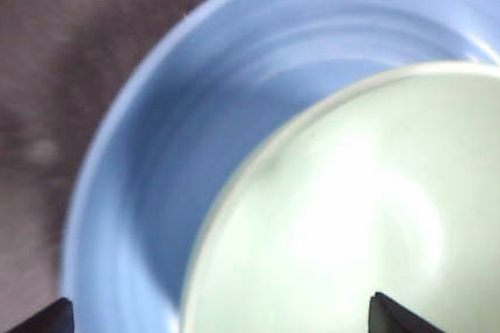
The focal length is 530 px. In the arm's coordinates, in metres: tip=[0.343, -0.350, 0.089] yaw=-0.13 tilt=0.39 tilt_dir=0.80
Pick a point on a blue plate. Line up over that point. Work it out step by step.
Blue plate: pixel (332, 15)
Spot straight below the gripper: (198, 276)
Offset right in the picture ~ 0.046 m
Offset up in the picture ~ 0.082 m
Picture right, in the arm's axes = (cos(yaw), sin(yaw)) = (cos(-0.13), sin(-0.13)) = (0.992, -0.130)
Picture up, in the arm's axes = (-sin(yaw), cos(yaw)) = (0.130, 0.992)
Move = offset right * picture right + offset up * picture up = 0.046 * (0.992, -0.130) + 0.082 * (0.130, 0.992) = (0.056, 0.075) m
Target = tip + move = (0.343, -0.350) + (0.056, 0.075) = (0.399, -0.275) m
Length of the move = sqrt(0.056**2 + 0.075**2) = 0.094 m
Lined up before moving (within 0.02 m)? 0.094 >= 0.02, so no
